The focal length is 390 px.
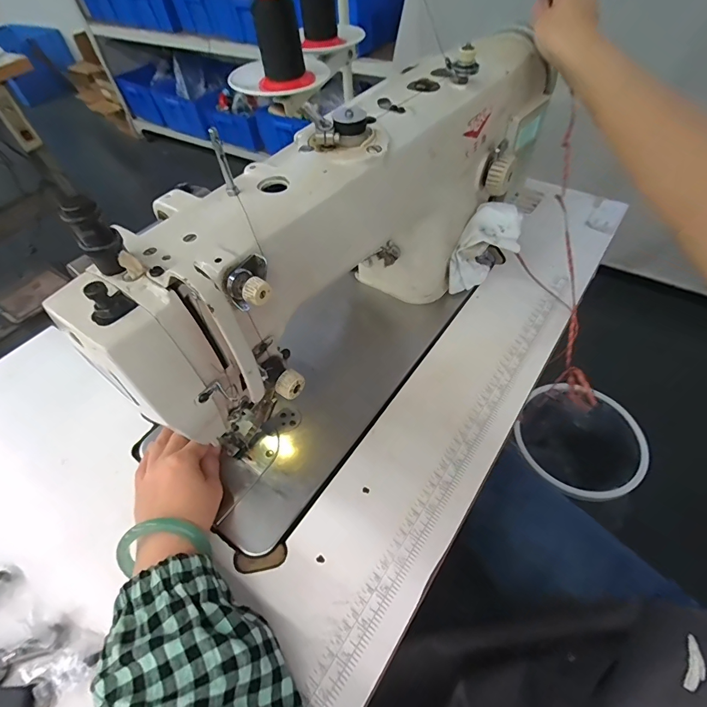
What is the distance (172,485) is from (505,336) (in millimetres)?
370

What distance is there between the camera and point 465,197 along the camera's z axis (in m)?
0.421

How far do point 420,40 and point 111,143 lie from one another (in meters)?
1.968

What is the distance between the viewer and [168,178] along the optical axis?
2.299 m

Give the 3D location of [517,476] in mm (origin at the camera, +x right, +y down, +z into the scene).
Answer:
(233, 175, 558)

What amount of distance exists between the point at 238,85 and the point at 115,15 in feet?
5.814

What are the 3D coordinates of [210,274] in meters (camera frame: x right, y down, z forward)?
(-0.078, -0.043, 0.214)

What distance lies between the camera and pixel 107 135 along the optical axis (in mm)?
2192

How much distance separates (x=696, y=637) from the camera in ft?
0.822

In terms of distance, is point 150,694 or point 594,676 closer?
point 150,694

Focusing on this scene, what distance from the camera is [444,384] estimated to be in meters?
0.423

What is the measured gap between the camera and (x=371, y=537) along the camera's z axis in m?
0.332

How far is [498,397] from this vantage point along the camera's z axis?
404 millimetres

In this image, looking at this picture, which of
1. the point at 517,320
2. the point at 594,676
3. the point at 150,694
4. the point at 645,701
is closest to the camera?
the point at 150,694

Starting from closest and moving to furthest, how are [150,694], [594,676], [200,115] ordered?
1. [150,694]
2. [594,676]
3. [200,115]

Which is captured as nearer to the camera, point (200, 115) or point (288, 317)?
point (288, 317)

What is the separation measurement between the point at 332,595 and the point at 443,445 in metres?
0.161

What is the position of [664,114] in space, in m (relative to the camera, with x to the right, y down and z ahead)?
(0.267, -0.205, 0.336)

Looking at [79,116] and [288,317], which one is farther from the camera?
[79,116]

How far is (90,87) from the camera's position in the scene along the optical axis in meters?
2.022

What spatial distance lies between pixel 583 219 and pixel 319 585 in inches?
23.10

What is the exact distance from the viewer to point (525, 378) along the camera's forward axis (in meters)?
0.413

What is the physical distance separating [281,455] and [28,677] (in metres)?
0.231
